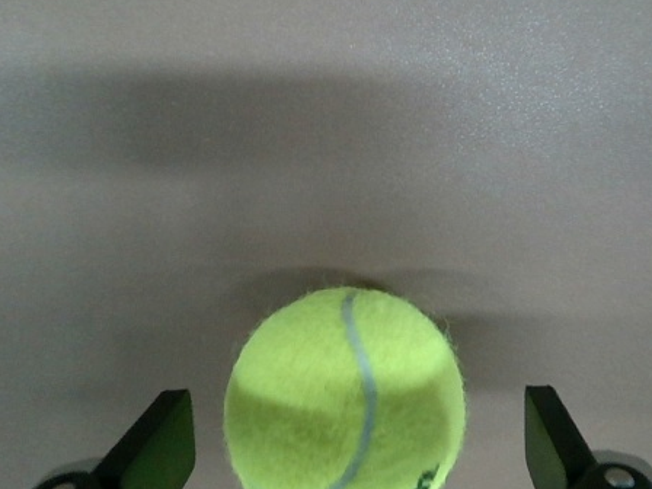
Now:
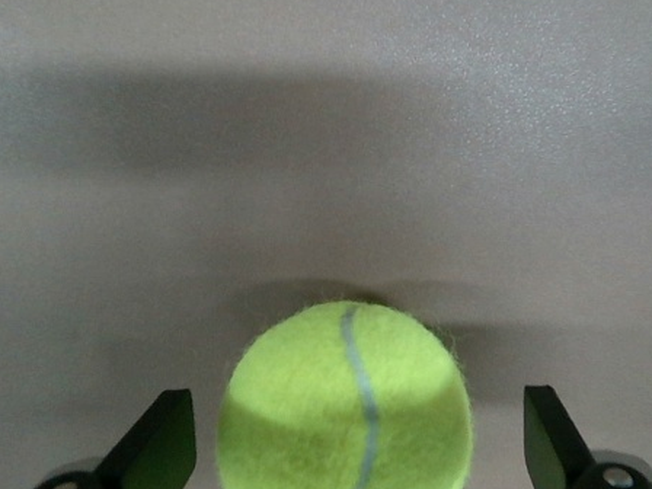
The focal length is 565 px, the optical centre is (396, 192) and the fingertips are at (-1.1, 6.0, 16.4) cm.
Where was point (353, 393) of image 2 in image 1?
[353, 370]
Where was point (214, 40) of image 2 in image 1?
[221, 40]
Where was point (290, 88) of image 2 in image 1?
[292, 86]
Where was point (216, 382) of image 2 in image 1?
[224, 363]
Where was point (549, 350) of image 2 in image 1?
[539, 335]
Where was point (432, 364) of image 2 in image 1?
[427, 345]
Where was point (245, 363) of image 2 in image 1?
[251, 343]
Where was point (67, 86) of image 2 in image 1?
[82, 85]
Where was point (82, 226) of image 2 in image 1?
[95, 217]
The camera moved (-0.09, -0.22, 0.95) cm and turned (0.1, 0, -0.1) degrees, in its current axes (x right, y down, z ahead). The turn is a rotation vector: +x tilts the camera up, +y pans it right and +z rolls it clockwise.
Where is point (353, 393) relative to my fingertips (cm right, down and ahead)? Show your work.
In image 1: (353, 370)
Lens distortion: small
Corrected for the turn = (353, 370) rotated by (-0.1, 0, 0.1) degrees = (353, 371)
Disparity in y = 371 − 393 = -22 px
Pixels from centre = 371 − 192 = 179 px
Depth = (focal length × move down − pixels from centre × move ahead) / disparity = (565 × (-0.22) − 179 × 0.95) / (-22) = (-124.3 − 170.05) / (-22) = -294.35 / (-22) = 13.4 cm
Right of the camera = (x − centre x) × depth / focal length = (353 − 396) × 13.4 / 565 = -1.0 cm
Down from the camera = (y − centre y) × depth / focal length = (393 − 192) × 13.4 / 565 = 4.8 cm
From the fingertips = (right, down, depth) − fingertips = (-1.0, 4.8, 13.4) − (-1.1, 6.0, 16.4) = (0.1, -1.2, -3.0) cm
Is that point where the fingertips would close? maybe
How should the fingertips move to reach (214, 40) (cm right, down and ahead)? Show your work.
In image 1: (221, 40)
Lens distortion: small
Corrected for the turn = (221, 40) rotated by (-0.1, 0, 0.1) degrees = (221, 41)
Disparity in x = 221 − 214 = 7 px, too small to triangulate
Depth by eye ≈ 16.6 cm
Right of the camera = (x − centre x) × depth / focal length = (214 − 396) × 16.6 / 565 = -5.3 cm
Down from the camera = (y − centre y) × depth / focal length = (40 − 192) × 16.6 / 565 = -4.5 cm
From the fingertips = (right, down, depth) − fingertips = (-5.3, -4.5, 16.6) − (-1.1, 6.0, 16.4) = (-4.2, -10.5, 0.2) cm
Is that point where the fingertips would close? no
